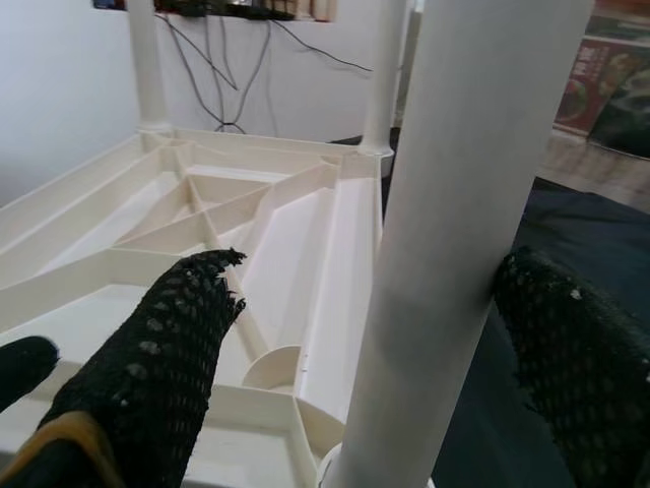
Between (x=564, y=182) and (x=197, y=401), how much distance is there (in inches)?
39.36

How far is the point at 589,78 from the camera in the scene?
85.0 centimetres

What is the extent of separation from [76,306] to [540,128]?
0.332 meters

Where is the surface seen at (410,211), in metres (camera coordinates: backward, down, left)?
(-0.091, -0.006, -0.019)

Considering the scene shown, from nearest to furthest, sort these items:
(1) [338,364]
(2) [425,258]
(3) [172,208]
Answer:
(2) [425,258]
(1) [338,364]
(3) [172,208]

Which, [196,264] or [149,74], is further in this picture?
[149,74]

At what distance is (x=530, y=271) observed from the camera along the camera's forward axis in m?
0.083

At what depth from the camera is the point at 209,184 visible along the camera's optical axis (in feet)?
1.557

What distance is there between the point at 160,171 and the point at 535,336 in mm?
570

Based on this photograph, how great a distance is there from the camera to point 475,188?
0.083 metres

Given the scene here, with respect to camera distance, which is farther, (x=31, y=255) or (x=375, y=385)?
(x=31, y=255)

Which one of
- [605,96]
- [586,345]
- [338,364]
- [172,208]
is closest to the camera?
[586,345]

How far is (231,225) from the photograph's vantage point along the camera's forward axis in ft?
1.401

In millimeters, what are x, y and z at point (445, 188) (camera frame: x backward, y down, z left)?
(-85, -10, -25)

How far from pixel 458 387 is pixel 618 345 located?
0.056m

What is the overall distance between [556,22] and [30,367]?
0.187m

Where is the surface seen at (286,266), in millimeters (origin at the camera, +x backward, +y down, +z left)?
(-376, 25, 35)

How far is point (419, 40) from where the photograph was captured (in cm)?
8.2

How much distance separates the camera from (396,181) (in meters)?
0.094

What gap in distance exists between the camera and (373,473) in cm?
12.3

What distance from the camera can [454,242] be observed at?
3.48 inches

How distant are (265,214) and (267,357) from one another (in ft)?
0.755

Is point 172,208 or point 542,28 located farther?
point 172,208
